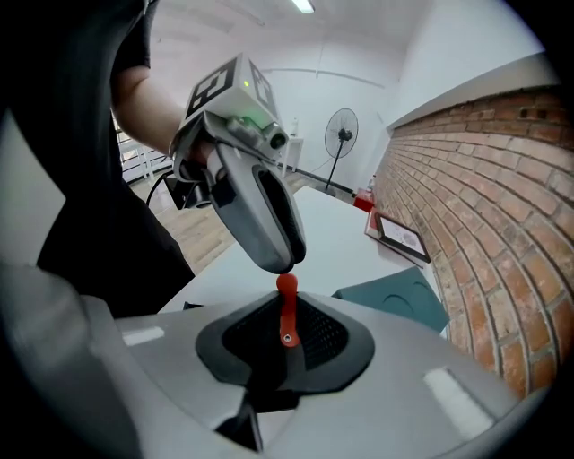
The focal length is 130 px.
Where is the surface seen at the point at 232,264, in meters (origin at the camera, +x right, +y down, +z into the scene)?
(-0.111, 0.076, 0.243)

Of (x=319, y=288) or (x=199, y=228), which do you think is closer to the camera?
(x=319, y=288)

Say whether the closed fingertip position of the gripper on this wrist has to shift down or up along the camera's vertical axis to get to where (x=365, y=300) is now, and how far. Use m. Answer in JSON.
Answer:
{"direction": "down", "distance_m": 0.058}

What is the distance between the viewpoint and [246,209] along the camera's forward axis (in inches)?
3.81

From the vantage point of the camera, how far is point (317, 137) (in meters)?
2.352

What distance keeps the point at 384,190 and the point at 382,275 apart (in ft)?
4.494

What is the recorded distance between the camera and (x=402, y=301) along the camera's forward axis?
172 millimetres

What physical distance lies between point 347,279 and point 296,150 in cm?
292.3

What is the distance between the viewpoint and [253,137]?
0.384 ft

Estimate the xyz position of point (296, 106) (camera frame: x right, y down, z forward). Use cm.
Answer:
(12.2, -238.2, 216.8)

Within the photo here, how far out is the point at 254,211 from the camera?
0.320 feet

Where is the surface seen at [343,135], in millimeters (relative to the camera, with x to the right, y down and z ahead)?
(842, -1411, 1807)

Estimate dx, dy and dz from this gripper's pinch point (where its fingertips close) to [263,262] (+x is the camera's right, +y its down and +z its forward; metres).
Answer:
(-0.015, -0.023, -0.001)

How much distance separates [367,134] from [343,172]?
2.690 ft

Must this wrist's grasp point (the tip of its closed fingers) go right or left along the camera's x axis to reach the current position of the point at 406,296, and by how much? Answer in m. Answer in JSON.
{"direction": "right", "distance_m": 0.215}

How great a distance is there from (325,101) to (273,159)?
2874 millimetres

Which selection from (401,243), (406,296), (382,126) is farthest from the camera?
(382,126)

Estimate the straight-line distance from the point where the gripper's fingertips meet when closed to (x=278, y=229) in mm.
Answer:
50

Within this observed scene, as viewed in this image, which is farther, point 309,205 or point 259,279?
point 309,205

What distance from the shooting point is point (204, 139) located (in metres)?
0.102

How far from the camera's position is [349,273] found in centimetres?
28.6

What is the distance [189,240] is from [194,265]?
26.8cm

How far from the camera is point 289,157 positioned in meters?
2.733

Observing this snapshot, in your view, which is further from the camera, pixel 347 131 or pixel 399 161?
pixel 347 131

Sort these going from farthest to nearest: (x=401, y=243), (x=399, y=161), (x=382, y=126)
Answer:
(x=382, y=126), (x=399, y=161), (x=401, y=243)

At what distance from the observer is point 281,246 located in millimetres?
104
